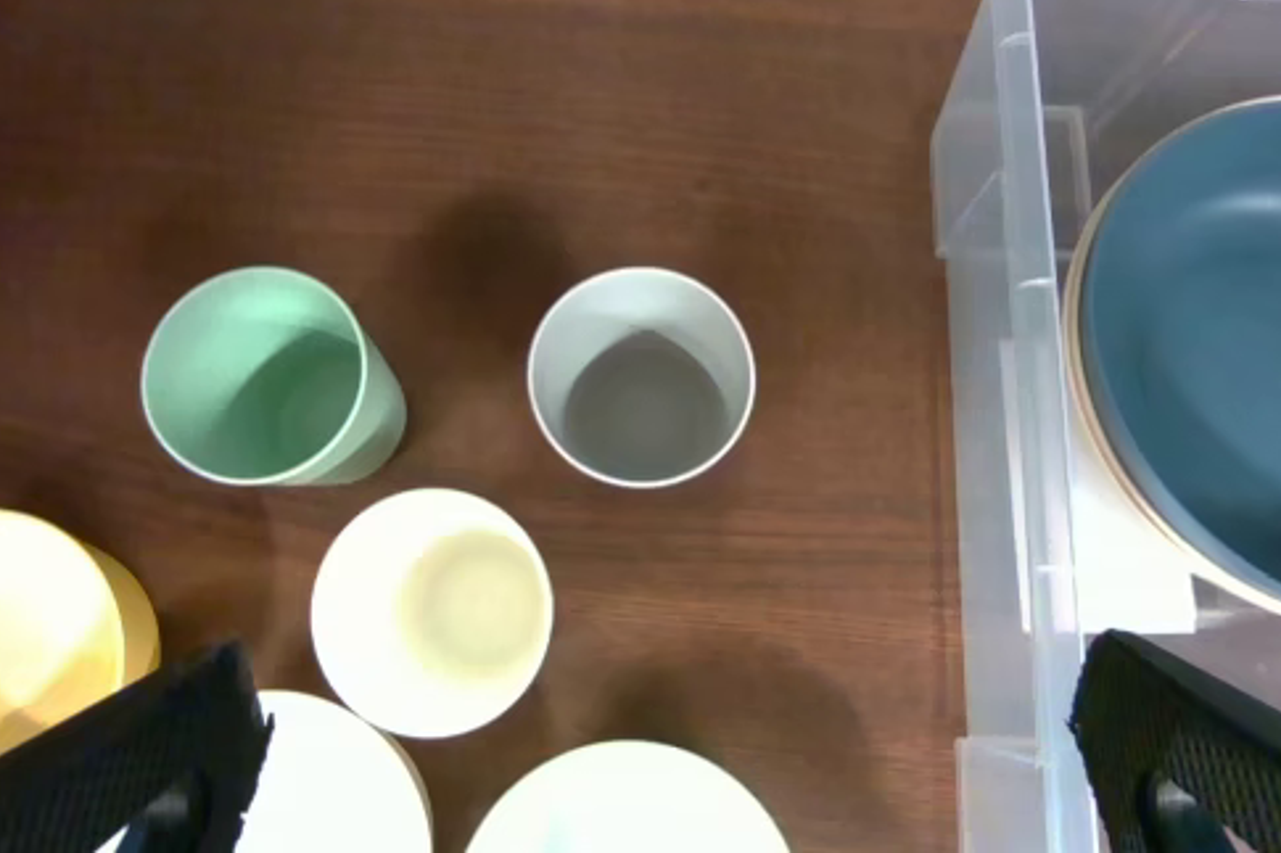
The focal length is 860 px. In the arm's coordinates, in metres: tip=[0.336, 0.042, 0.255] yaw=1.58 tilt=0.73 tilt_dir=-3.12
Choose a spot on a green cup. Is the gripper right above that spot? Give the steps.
Green cup: at (273, 402)
Where the gripper would land: (679, 636)
Offset right in the picture ≈ -0.173 m
Offset up in the picture ≈ 0.093 m
Picture right, in the arm's axes = (cos(yaw), sin(yaw)) = (cos(1.58), sin(1.58)) = (-0.009, 1.000)
Picture up, in the arm's axes = (-sin(yaw), cos(yaw)) = (-1.000, -0.009)
Move = offset right × picture right + offset up × picture up = -0.173 × (-0.009, 1.000) + 0.093 × (-1.000, -0.009) = (-0.091, -0.174) m
New position = tip + move = (0.336, 0.042) + (-0.091, -0.174) = (0.245, -0.132) m
Length of the move = √((-0.091)² + (-0.174)²) = 0.196 m
Lined up (within 0.02 m)? 0.196 ≥ 0.02, so no
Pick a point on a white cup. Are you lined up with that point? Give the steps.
White cup: at (643, 378)
Where the gripper would land: (679, 636)
Offset right in the picture ≈ -0.017 m
Offset up in the picture ≈ 0.108 m
Picture right, in the arm's axes = (cos(yaw), sin(yaw)) = (cos(1.58), sin(1.58)) = (-0.009, 1.000)
Picture up, in the arm's axes = (-sin(yaw), cos(yaw)) = (-1.000, -0.009)
Move = offset right × picture right + offset up × picture up = -0.017 × (-0.009, 1.000) + 0.108 × (-1.000, -0.009) = (-0.108, -0.018) m
New position = tip + move = (0.336, 0.042) + (-0.108, -0.018) = (0.228, 0.024) m
Length of the move = √((-0.108)² + (-0.018)²) = 0.109 m
Lined up (within 0.02 m)? 0.109 ≥ 0.02, so no
